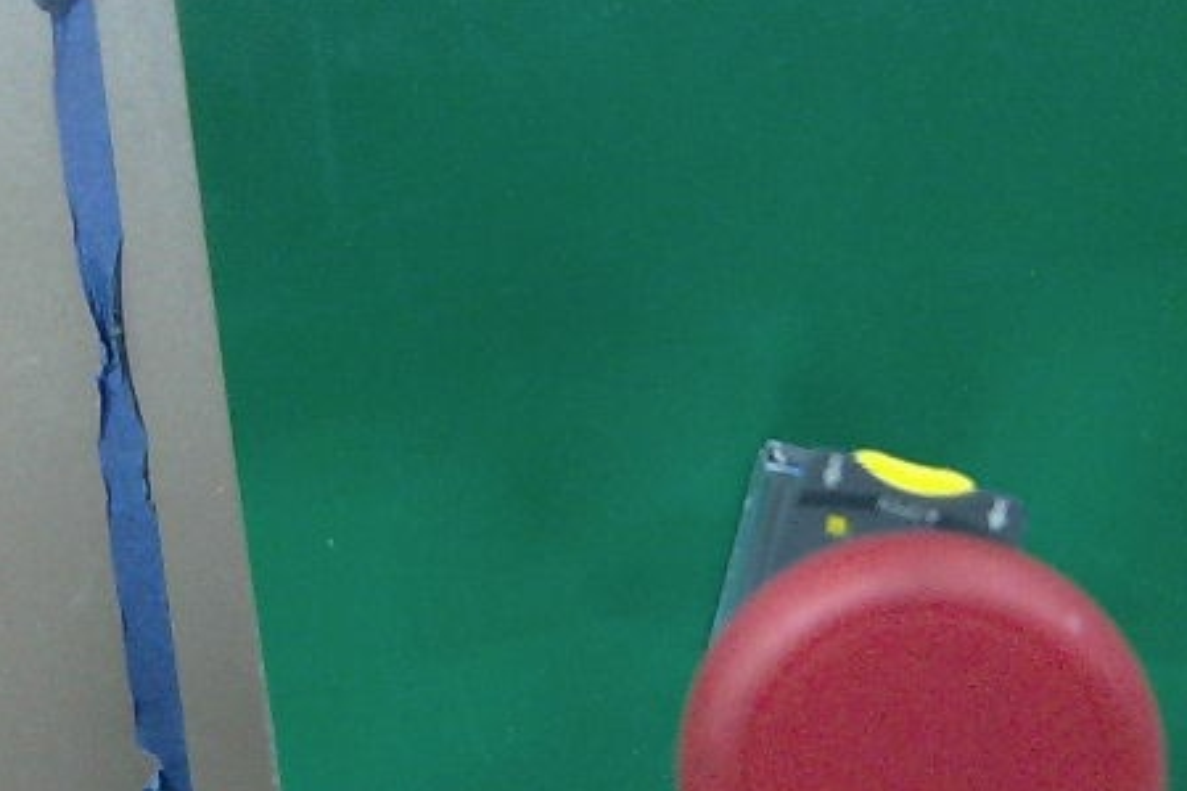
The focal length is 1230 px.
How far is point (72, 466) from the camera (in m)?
0.242
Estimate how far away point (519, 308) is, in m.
0.164
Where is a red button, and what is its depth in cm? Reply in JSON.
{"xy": [923, 765], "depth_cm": 12.4}
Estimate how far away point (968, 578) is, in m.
0.126
